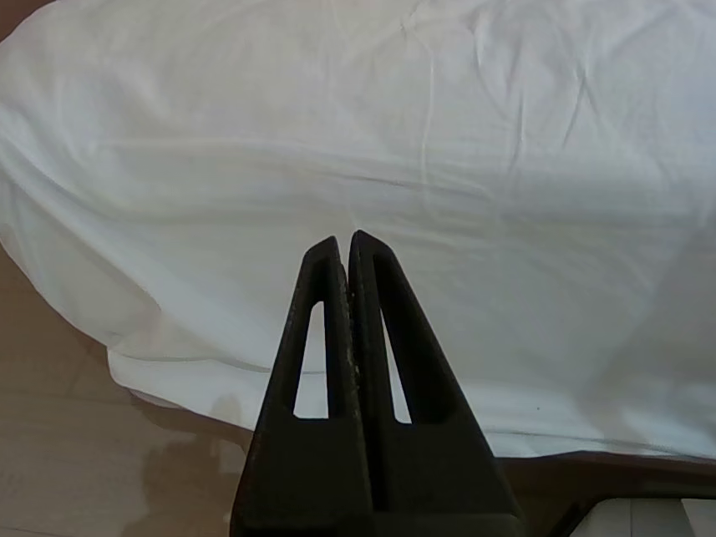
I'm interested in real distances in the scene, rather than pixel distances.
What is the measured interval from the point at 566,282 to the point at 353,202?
150mm

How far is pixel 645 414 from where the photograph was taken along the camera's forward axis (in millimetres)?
453

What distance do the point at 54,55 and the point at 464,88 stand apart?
288 millimetres

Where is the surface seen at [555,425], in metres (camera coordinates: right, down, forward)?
(0.156, 0.127, 0.456)

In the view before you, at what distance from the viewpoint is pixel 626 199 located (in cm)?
33.4

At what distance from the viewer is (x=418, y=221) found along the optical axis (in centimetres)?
35.2

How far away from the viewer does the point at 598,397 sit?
1.479 ft

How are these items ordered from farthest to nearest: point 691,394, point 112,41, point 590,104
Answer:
1. point 691,394
2. point 112,41
3. point 590,104

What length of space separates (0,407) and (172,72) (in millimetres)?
714

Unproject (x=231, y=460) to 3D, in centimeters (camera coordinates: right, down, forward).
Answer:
(-18.1, 27.5, 76.0)

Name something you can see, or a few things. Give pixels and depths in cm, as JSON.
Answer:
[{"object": "bed", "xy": [631, 349], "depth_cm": 41.3}, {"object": "white bedding", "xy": [430, 178], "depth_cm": 33.7}]

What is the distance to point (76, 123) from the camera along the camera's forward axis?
35.7 cm

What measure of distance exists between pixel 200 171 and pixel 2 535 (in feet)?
2.22

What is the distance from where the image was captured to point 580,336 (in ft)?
1.34

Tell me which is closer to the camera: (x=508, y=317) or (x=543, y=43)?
(x=543, y=43)

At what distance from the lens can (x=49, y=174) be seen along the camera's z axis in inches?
14.17

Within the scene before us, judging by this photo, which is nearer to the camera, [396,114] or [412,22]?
[396,114]

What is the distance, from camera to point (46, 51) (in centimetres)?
37.7
